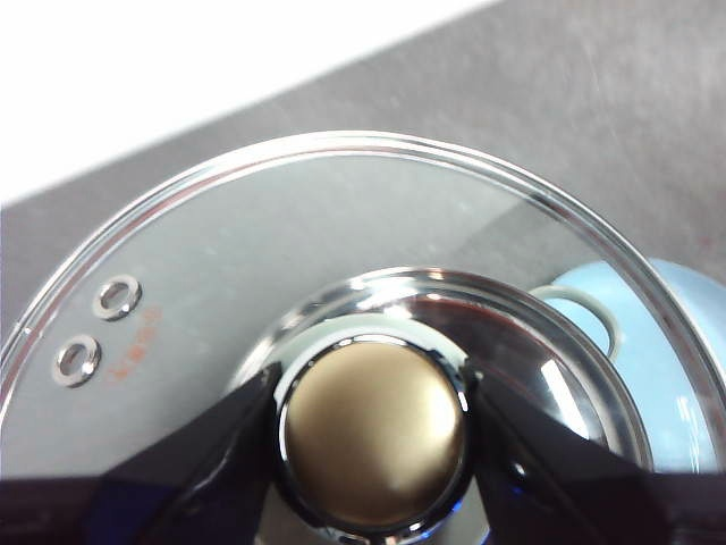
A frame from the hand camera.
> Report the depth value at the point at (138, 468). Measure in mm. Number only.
81
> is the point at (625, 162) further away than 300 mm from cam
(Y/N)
Y
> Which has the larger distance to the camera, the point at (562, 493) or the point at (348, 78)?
point at (348, 78)
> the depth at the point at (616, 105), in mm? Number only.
669
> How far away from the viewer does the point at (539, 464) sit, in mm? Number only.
84
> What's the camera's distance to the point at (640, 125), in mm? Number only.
642
